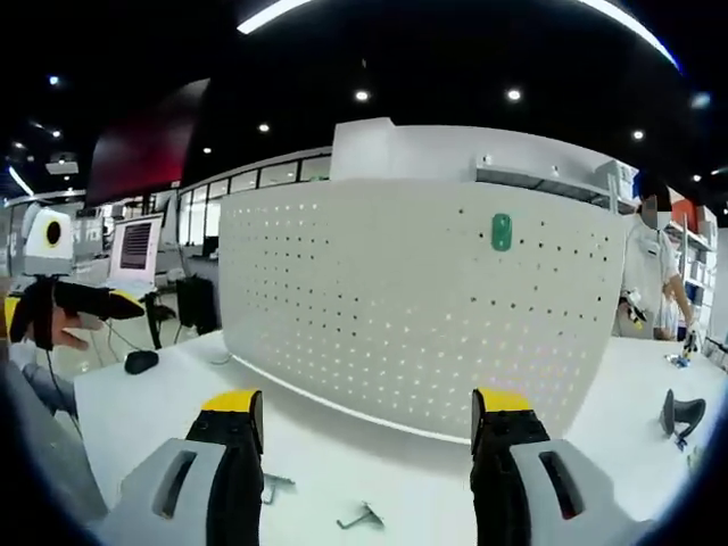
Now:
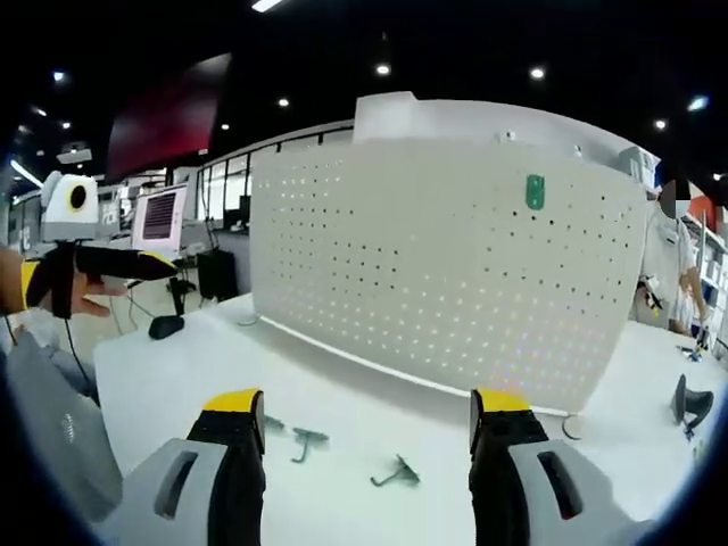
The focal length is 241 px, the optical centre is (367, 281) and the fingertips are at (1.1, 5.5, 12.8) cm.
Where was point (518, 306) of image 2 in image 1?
[491, 339]
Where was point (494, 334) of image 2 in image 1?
[468, 368]
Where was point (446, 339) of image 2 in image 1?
[429, 374]
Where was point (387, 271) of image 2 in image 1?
[364, 306]
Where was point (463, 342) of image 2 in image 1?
[442, 377]
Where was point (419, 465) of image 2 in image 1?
[383, 510]
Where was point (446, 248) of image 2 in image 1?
[417, 286]
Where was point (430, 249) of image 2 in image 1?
[402, 287]
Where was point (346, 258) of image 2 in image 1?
[321, 295]
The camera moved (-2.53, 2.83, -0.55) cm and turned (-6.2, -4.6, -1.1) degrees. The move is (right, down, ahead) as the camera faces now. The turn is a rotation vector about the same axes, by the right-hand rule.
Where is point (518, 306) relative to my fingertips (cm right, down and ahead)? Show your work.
Same point in image 1: (491, 339)
Lens distortion: too large to triangulate
Depth ≈ 26.9 cm
Right of the camera ≈ 19.6 cm
Down from the camera ≈ 3.3 cm
Offset = (right, down, depth) − fingertips = (19.6, 3.3, 26.9) − (1.1, 5.5, 12.8) = (18.5, -2.2, 14.1) cm
Between the fingers? no
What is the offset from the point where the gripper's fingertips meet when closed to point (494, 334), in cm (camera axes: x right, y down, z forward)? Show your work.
Same point in image 1: (468, 368)
Lens distortion: too large to triangulate
Depth ≈ 29.3 cm
Right of the camera ≈ 17.4 cm
Down from the camera ≈ 7.4 cm
Offset = (right, down, depth) − fingertips = (17.4, 7.4, 29.3) − (1.1, 5.5, 12.8) = (16.3, 1.9, 16.5) cm
Between the fingers? no
